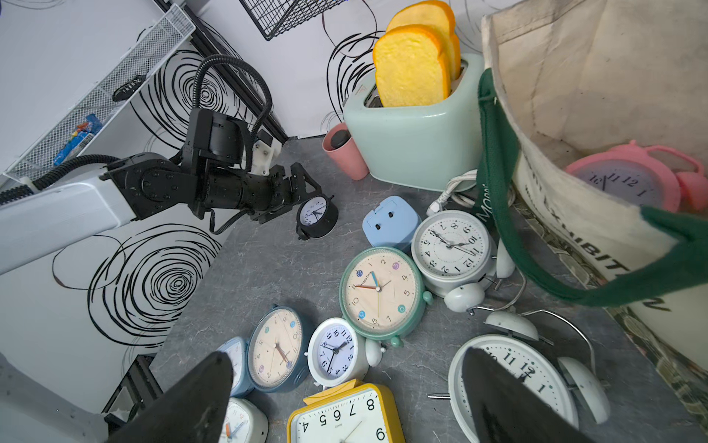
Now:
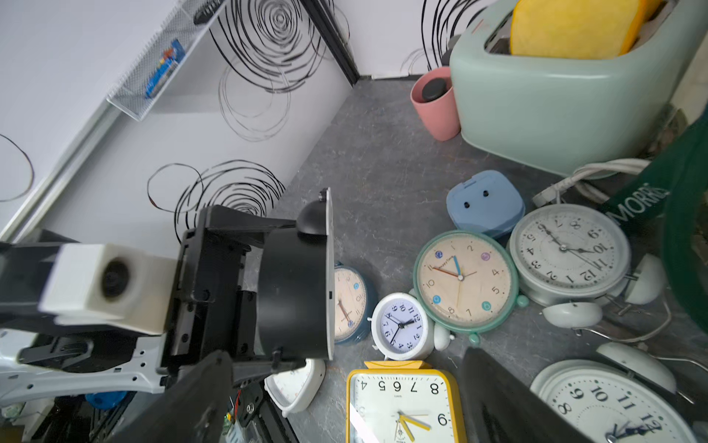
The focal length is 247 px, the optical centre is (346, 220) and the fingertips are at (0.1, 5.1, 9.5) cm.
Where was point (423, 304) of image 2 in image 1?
[350, 322]
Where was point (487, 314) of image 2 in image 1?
[402, 315]
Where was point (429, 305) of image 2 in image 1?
[356, 321]
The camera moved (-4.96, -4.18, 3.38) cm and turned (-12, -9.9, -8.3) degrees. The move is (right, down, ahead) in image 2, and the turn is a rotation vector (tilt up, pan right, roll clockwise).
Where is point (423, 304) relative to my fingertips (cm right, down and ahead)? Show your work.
Same point in image 1: (350, 322)
Lens distortion: small
With the camera's turn undone = (350, 322) rotated by (12, 9.9, 8.3) degrees = (381, 269)
Parallax in x = 381 − 423 = -42 px
Pixels from centre = 381 − 346 = 35 px
Depth = (focal length × move right − pixels from centre × move ahead) / parallax = (247 × (-4.96) − 35 × 3.38) / (-42) = (-1225.12 − 118.3) / (-42) = -1343.42 / (-42) = 32.0 cm
Right of the camera ≈ 9.9 cm
Down from the camera ≈ 10.1 cm
Offset = (right, down, depth) − fingertips = (9.9, 10.1, 32.0) − (0.1, 5.1, 9.5) = (9.8, 5.0, 22.5) cm
Between the fingers? no
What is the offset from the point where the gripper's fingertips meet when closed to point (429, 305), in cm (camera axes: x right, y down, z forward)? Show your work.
Same point in image 1: (356, 321)
Lens distortion: small
With the camera's turn undone = (356, 321) rotated by (12, 9.9, 8.3) degrees = (387, 269)
Parallax in x = 387 − 429 = -42 px
Pixels from centre = 387 − 346 = 41 px
Depth = (focal length × move right − pixels from centre × move ahead) / parallax = (247 × (-4.96) − 41 × 3.38) / (-42) = (-1225.12 − 138.58) / (-42) = -1363.7 / (-42) = 32.5 cm
Right of the camera ≈ 11.0 cm
Down from the camera ≈ 10.4 cm
Offset = (right, down, depth) − fingertips = (11.0, 10.4, 32.5) − (0.1, 5.1, 9.5) = (10.9, 5.3, 23.0) cm
Between the fingers? no
